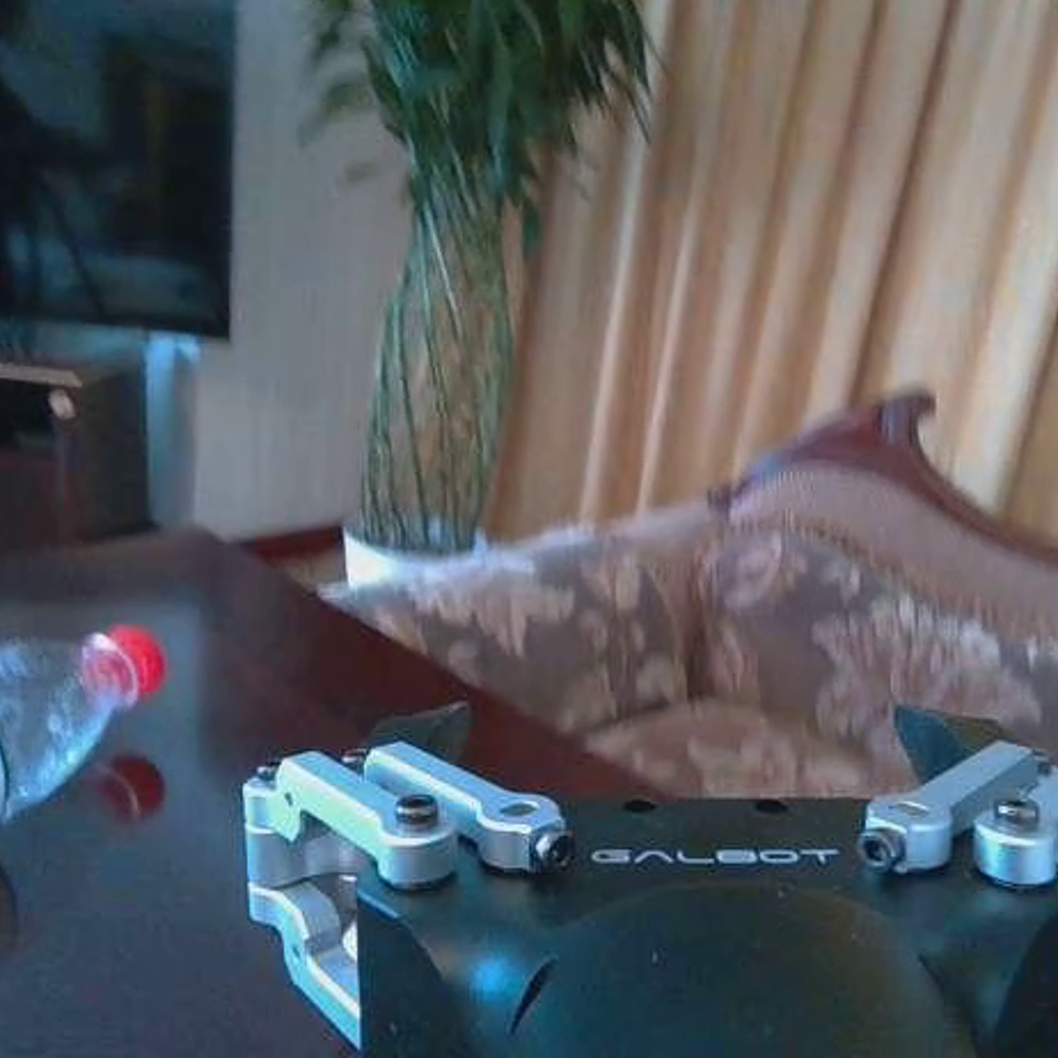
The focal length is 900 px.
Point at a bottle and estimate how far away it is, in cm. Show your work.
Position in the image: (12, 713)
Opposite edges: (11, 642), (49, 793)
Size in the image = √((49 − 11)² + (793 − 642)²) = 156 px
True size ≈ 6.1 cm
Distance = focal length × true size / size in the image = 900 × 6.1 / 156 = 35.2 cm
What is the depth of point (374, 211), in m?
2.658
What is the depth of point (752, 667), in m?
1.367
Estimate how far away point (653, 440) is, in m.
2.418
